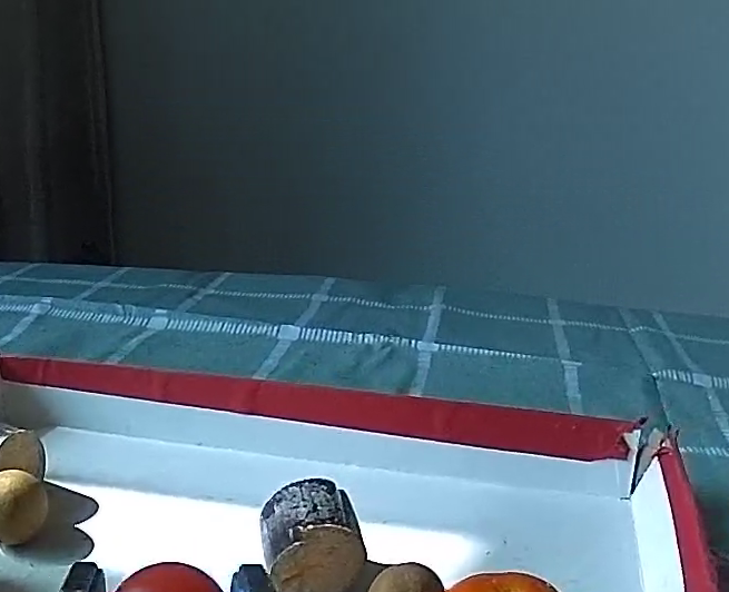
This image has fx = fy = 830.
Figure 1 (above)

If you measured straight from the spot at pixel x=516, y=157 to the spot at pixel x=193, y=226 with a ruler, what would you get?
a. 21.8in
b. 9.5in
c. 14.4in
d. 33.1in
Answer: a
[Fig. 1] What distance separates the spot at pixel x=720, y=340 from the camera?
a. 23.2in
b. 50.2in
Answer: a
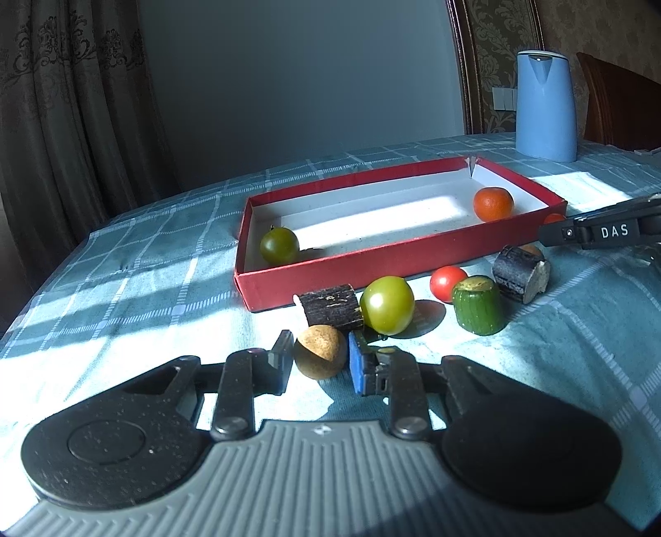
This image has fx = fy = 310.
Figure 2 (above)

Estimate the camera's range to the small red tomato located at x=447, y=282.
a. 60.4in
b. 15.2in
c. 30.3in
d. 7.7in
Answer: d
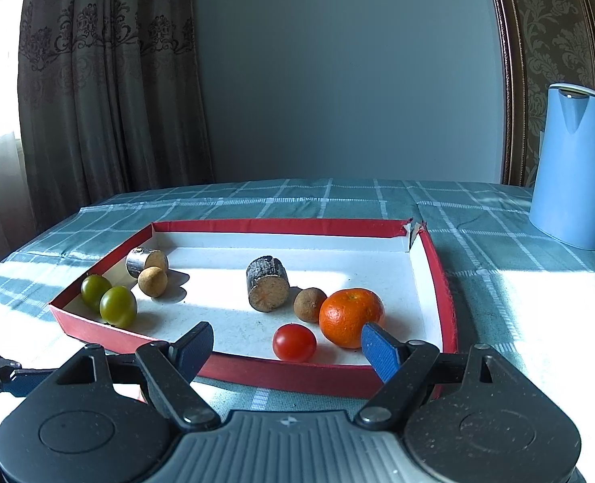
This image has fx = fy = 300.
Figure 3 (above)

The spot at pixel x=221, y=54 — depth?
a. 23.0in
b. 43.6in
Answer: b
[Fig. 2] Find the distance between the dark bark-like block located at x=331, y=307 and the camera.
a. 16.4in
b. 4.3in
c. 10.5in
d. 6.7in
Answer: d
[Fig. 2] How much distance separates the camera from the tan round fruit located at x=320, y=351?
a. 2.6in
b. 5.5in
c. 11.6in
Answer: b
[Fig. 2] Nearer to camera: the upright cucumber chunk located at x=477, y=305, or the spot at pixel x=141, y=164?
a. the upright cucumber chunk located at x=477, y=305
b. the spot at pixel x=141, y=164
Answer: a
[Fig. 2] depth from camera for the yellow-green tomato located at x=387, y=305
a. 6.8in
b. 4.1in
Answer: a
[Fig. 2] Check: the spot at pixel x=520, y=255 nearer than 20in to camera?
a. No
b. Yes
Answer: b
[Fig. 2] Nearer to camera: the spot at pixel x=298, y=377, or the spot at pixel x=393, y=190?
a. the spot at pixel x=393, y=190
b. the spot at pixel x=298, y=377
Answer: b
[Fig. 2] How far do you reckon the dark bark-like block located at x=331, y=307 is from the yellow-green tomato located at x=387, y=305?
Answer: 1.3in
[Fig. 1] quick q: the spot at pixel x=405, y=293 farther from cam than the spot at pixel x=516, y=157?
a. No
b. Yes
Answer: a
